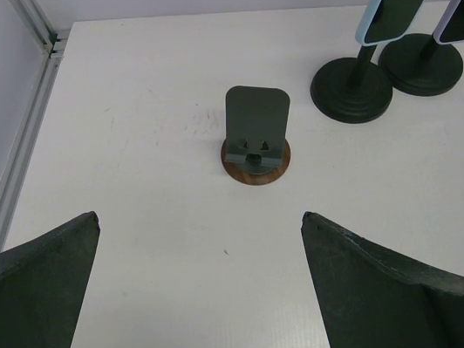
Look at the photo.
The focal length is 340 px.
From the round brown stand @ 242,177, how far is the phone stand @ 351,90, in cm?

20.3

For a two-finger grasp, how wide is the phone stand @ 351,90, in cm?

11.0

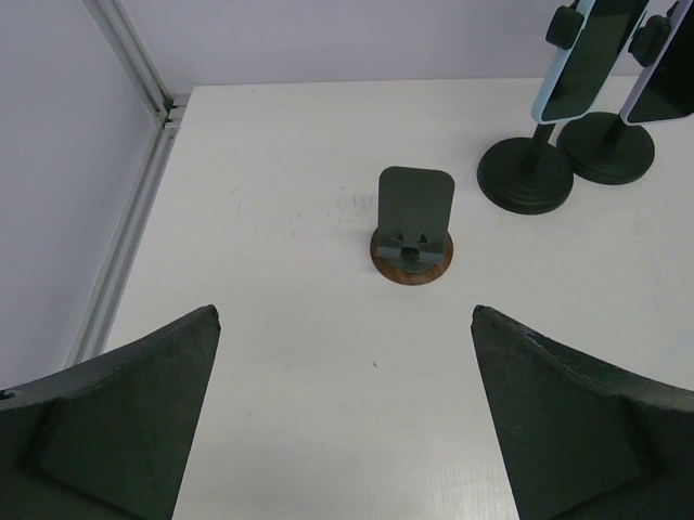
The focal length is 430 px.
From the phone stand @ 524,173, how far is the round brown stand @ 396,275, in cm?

20.4

